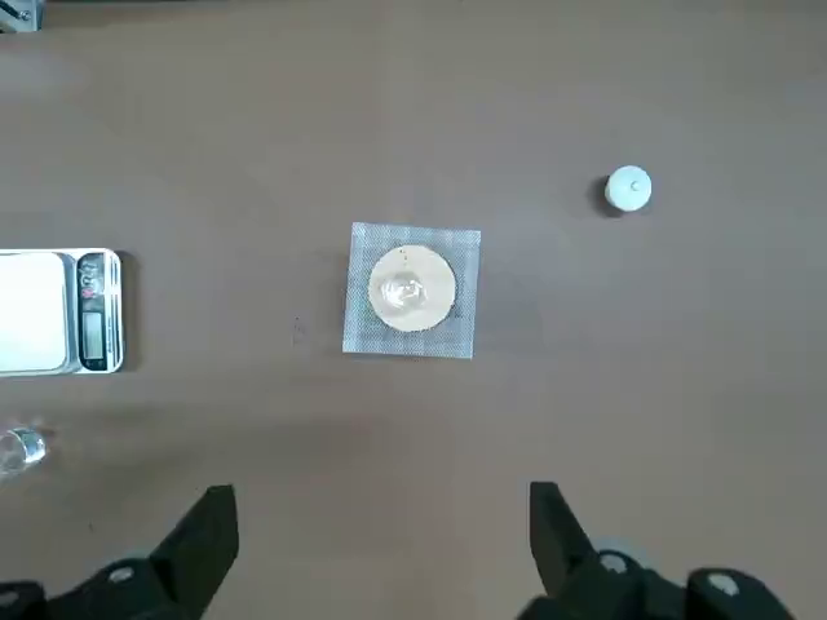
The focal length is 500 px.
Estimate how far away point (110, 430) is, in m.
0.61
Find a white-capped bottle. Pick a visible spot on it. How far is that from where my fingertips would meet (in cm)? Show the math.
Where the fingertips would meet: at (387, 487), depth ≈ 15.6 cm
White-capped bottle: at (628, 189), depth ≈ 57.2 cm
Forward = object depth - fingertip depth = 57.2 - 15.6 = 41.6 cm
Right of the fingertips ≈ 25.4 cm
Down from the fingertips ≈ -19.6 cm
Straight-line distance = √(forward² + right² + down²) = √(41.6² + 25.4² + (-19.6)²) = 52.5 cm
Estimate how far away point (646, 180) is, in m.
0.57
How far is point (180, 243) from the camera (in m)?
0.61
